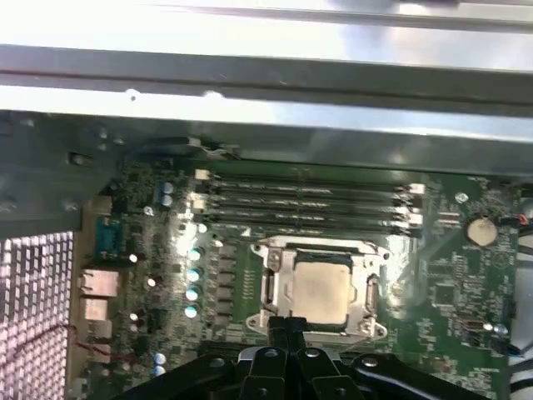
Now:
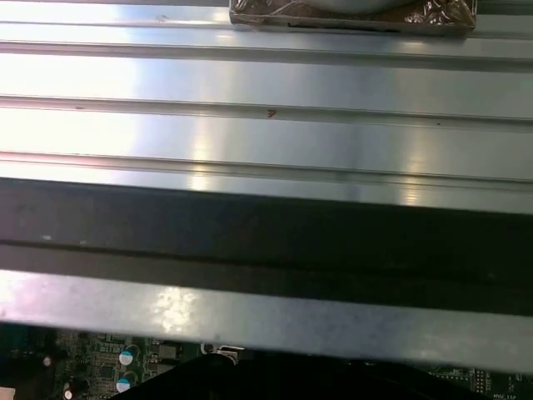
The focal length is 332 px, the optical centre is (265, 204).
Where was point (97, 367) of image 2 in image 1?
[168, 265]
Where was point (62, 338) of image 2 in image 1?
[139, 244]
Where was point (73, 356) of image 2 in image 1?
[149, 257]
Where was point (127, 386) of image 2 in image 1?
[196, 275]
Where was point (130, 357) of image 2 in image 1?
[197, 255]
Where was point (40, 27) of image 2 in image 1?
out of view
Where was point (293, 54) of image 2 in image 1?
[318, 17]
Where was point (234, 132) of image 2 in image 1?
hidden
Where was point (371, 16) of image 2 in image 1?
out of view
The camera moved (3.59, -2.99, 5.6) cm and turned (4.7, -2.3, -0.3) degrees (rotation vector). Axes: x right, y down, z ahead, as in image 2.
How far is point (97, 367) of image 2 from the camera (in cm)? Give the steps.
Match in image 1: (168, 265)
Lens distortion: small
Corrected for the turn = (168, 265) rotated by (-4.7, 2.3, 0.3) degrees = (180, 292)
Shift in x = 180 − 97 = 83 px
Pixels from centre = 180 − 265 = -85 px
Depth = (focal length × move right − pixels from centre × move ahead) ÷ shift = (332 × 3.59 − (-85) × 5.6) ÷ 83 = (1191.88 − (-476)) ÷ 83 = 1667.88 ÷ 83 = 20.1 cm
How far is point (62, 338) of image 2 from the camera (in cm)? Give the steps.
Match in image 1: (139, 244)
Lens distortion: small
Corrected for the turn = (139, 244) rotated by (-4.7, 2.3, 0.3) degrees = (152, 271)
Shift in x = 152 − 62 = 90 px
Pixels from centre = 152 − 265 = -113 px
Depth = (focal length × move right − pixels from centre × move ahead) ÷ shift = (332 × 3.59 − (-113) × 5.6) ÷ 90 = (1191.88 − (-632.8)) ÷ 90 = 1824.68 ÷ 90 = 20.3 cm
